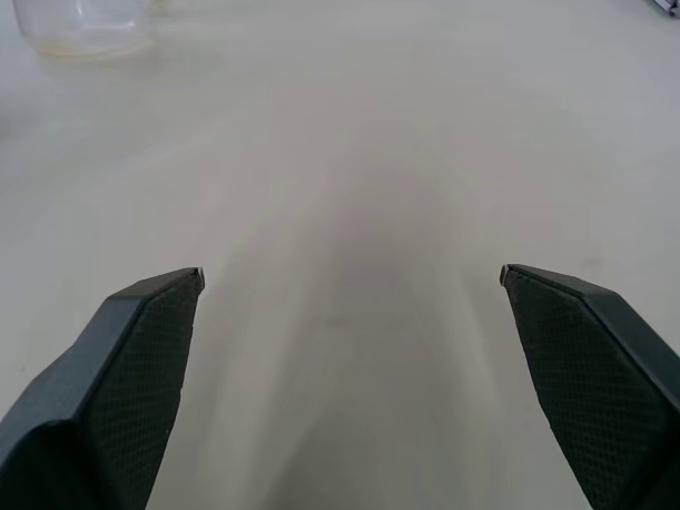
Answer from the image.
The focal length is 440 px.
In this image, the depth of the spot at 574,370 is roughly 2.9 inches.
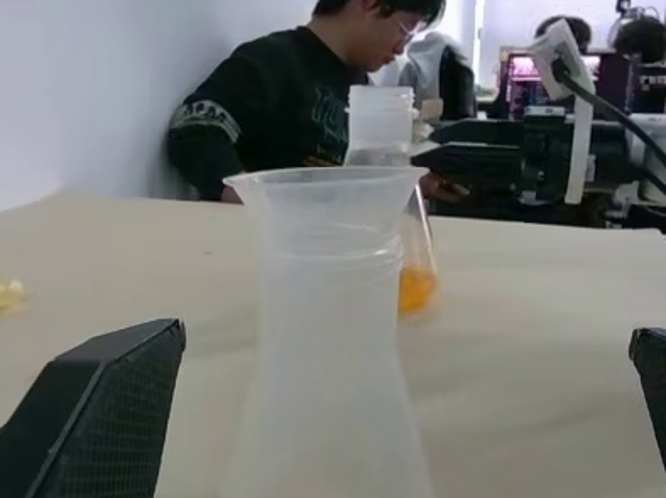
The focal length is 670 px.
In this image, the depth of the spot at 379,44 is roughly 45.8 inches.
